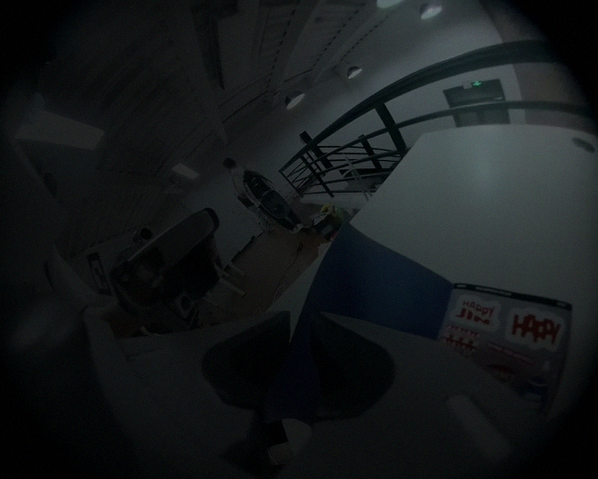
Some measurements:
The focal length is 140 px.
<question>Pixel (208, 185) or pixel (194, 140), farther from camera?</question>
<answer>pixel (208, 185)</answer>
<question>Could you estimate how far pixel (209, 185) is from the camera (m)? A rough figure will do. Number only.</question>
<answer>3.5</answer>
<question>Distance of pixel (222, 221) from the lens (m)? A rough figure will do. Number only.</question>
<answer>3.9</answer>
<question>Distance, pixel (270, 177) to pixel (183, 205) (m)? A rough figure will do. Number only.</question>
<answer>2.7</answer>
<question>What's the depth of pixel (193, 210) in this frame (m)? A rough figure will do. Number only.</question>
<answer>3.5</answer>
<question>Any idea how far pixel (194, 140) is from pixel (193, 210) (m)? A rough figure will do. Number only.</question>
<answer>1.9</answer>
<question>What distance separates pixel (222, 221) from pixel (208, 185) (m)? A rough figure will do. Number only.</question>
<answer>1.1</answer>
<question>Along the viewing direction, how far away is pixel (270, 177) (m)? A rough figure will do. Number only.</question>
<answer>4.0</answer>
